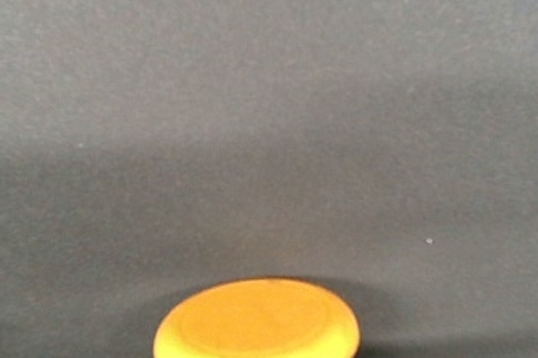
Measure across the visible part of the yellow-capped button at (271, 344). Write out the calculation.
Physical span: about 3.9 cm
Edge pixels: (154, 344), (357, 344)
Apparent span = 357 - 154 = 203 px
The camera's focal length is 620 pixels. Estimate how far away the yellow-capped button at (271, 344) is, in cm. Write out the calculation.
Distance from the camera = focal length * physical span / apparent span = 620 * 3.9 / 203 = 11.9 cm
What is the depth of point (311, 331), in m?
0.117
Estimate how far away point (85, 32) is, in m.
0.128
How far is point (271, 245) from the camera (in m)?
0.136
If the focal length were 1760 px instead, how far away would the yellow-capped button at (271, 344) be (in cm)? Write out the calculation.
Distance from the camera = focal length * physical span / apparent span = 1760 * 3.9 / 203 = 33.8 cm
